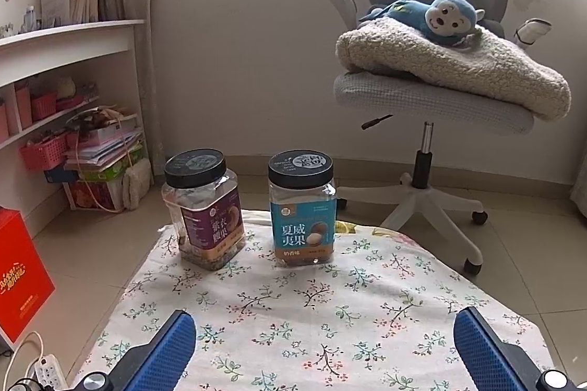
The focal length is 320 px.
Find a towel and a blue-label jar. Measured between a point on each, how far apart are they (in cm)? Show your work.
Towel: pixel (486, 65), depth: about 54.4 cm
Blue-label jar: pixel (303, 195), depth: about 43.4 cm
Difference across the image: about 46.1 cm
Depth difference = 54.4 - 43.4 = 11.0 cm
Straight-line distance = sqrt(difference across the image^2 + depth difference^2) = sqrt(46.1^2 + 11.0^2) = 47.4 cm
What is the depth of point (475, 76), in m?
0.555
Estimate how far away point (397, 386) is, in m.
0.327
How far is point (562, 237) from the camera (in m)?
1.053
